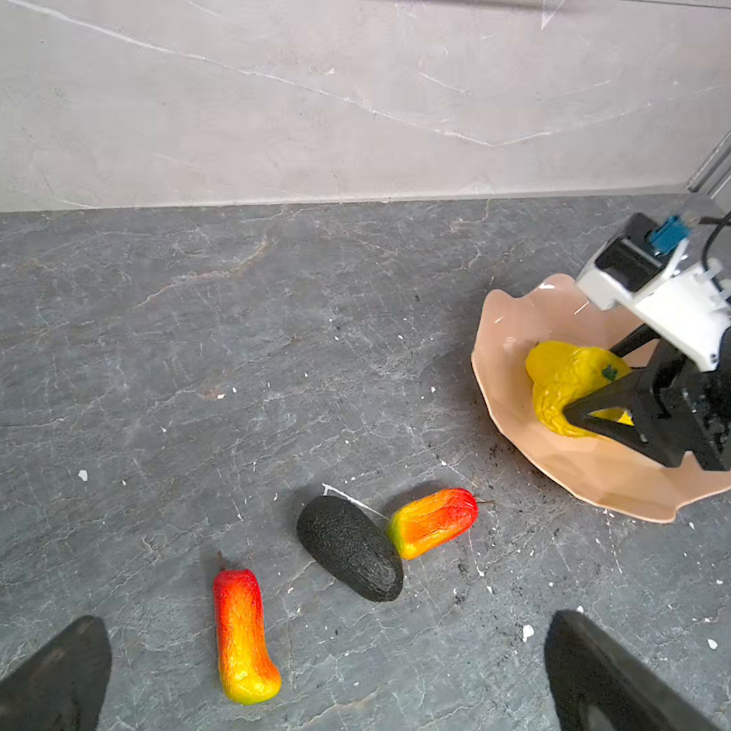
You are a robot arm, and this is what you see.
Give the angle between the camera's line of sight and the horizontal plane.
51°
